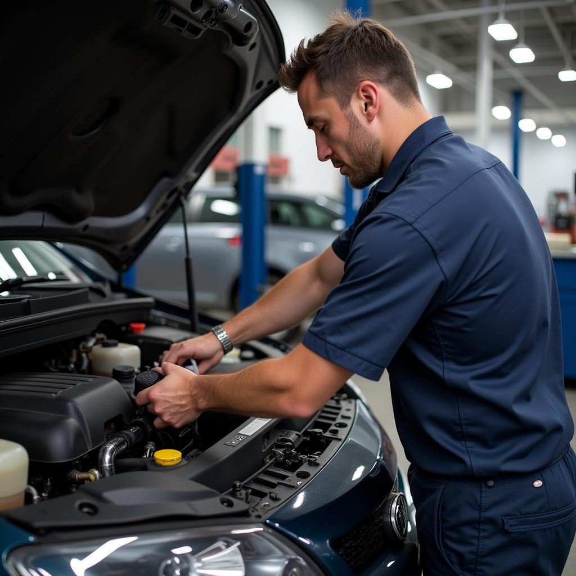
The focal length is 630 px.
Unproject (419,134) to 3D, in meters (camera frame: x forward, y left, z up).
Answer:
(1.33, -0.28, 0.32)

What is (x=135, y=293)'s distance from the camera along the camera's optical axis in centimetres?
241

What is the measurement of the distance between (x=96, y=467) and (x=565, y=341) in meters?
4.18

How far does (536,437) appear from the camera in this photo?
1248mm

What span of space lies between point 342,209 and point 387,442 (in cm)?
518

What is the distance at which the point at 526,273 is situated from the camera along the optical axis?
1218 millimetres

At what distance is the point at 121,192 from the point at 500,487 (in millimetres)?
1482

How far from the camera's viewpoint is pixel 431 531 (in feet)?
4.26

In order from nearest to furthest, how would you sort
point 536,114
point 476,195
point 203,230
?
point 476,195 → point 203,230 → point 536,114

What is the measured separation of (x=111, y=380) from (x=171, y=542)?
0.55 metres

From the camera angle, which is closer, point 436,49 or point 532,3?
point 532,3

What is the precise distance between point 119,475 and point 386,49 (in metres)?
1.00

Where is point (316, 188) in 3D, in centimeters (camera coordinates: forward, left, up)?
(1342, -61, 211)

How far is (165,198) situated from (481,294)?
1355 mm

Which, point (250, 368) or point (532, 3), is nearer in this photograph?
point (250, 368)

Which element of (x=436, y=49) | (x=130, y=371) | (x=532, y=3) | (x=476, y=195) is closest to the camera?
(x=476, y=195)

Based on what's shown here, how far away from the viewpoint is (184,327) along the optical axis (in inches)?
92.4

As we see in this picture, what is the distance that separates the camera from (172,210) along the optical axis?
7.56 feet

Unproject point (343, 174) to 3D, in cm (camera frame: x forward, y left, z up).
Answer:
(150, -13, 27)

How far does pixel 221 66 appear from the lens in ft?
5.98

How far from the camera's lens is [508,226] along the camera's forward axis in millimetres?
1207

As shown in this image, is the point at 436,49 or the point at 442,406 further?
the point at 436,49

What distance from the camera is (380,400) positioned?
4195 mm
